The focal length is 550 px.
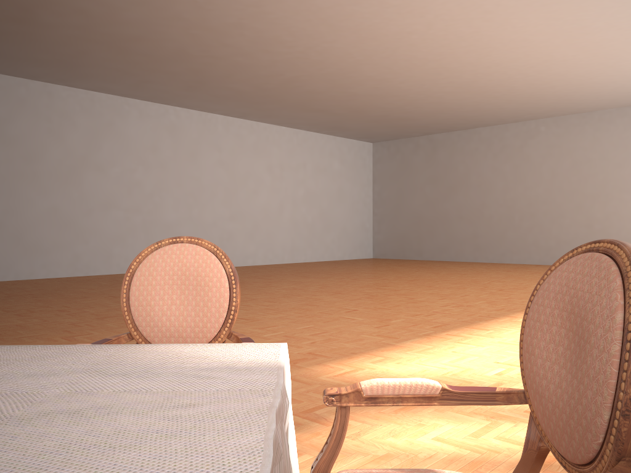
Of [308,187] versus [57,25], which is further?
[308,187]

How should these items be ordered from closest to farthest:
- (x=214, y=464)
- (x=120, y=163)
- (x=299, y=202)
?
1. (x=214, y=464)
2. (x=120, y=163)
3. (x=299, y=202)

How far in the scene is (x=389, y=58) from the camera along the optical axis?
31.7 feet

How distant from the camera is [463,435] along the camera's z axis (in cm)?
252

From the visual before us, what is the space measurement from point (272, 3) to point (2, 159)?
6.57 metres

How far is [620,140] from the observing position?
13614 millimetres

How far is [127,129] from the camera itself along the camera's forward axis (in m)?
12.4

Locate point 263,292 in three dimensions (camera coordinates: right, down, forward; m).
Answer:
(-0.80, 0.77, 8.42)

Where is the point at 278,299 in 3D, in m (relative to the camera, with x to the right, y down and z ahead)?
(-0.51, 0.78, 7.65)

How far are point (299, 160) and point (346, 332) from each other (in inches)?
465

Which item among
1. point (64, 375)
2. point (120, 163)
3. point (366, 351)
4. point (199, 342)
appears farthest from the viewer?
point (120, 163)

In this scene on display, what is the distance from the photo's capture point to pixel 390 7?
747 cm

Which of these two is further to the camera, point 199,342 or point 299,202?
point 299,202

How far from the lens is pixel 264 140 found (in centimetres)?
1539

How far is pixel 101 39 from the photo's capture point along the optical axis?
867cm

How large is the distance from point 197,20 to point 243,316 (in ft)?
14.9

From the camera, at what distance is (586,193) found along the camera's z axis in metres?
14.2

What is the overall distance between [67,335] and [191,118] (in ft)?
31.4

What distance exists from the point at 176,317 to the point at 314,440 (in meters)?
1.06

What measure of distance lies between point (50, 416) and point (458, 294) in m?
7.72

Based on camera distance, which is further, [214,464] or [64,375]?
[64,375]

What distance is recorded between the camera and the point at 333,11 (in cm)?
759

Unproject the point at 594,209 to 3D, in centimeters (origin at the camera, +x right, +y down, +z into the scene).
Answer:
(718, -86, 1407)
